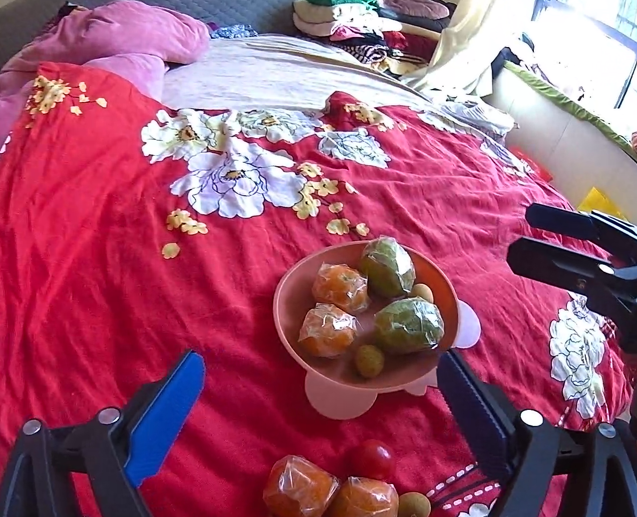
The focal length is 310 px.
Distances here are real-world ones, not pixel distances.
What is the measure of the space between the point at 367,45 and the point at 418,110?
1.073m

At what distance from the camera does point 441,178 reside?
386mm

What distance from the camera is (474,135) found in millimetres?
564

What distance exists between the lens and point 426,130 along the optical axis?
22.22 inches

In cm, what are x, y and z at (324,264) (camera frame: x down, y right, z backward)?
(0.5, 0.5, -26.1)

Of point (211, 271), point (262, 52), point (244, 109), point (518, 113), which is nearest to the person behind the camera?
point (211, 271)

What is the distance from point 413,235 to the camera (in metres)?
0.309

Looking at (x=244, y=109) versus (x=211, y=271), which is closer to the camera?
(x=211, y=271)

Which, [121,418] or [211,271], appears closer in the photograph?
[121,418]

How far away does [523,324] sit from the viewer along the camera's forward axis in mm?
244

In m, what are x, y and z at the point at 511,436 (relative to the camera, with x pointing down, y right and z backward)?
(0.046, 0.050, -0.059)

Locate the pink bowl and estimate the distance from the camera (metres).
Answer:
(289, 298), 0.232 metres

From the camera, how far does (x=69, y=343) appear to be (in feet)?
0.579

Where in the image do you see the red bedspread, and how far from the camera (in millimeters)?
(93, 278), 218 millimeters

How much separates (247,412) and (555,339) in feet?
0.965

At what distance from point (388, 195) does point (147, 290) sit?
0.882ft

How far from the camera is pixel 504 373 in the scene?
21.8cm

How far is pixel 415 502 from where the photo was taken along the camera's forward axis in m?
0.139

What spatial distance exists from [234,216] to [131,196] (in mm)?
130
